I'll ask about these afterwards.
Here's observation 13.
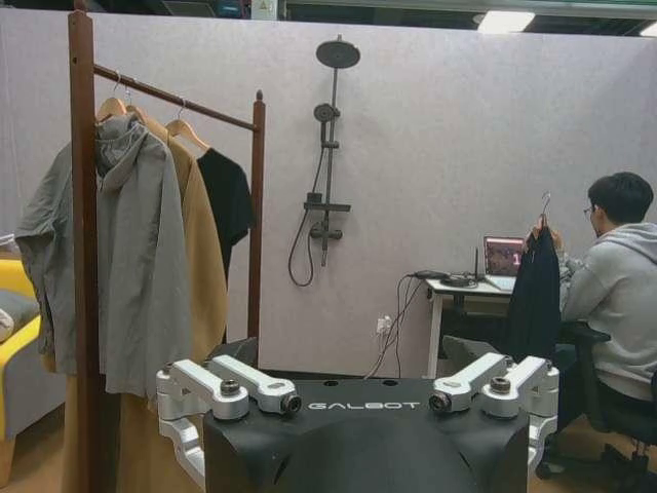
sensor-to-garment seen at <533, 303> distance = 1.41 m
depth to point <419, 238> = 2.35 m
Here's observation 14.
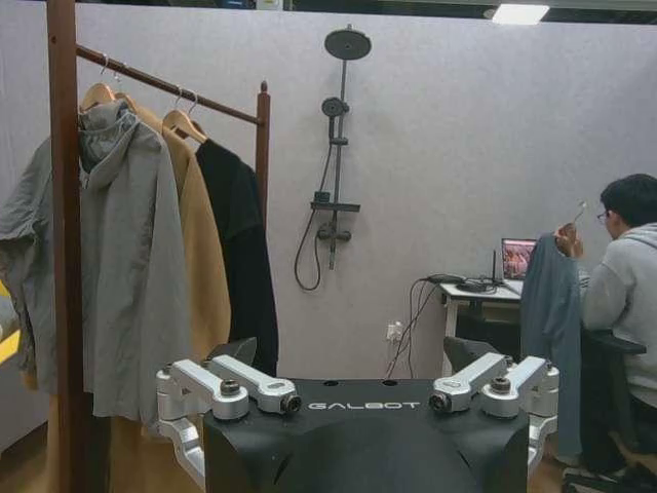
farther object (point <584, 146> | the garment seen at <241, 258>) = Point <584, 146>
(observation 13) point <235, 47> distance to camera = 2.25 m
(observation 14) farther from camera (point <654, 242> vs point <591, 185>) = Point <591, 185>
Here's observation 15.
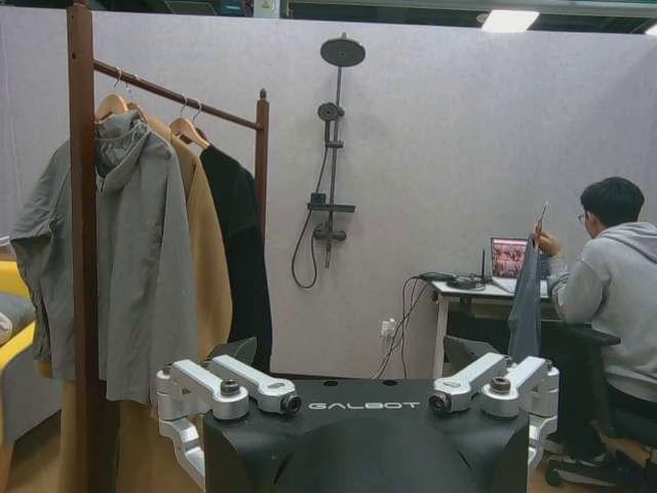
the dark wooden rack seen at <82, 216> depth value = 0.83 m
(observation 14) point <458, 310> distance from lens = 2.00 m
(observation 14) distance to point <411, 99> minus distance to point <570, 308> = 0.86 m
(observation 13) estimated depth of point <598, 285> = 1.36 m
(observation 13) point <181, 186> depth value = 0.98 m
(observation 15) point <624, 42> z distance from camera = 2.18 m
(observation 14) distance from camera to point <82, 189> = 0.84 m
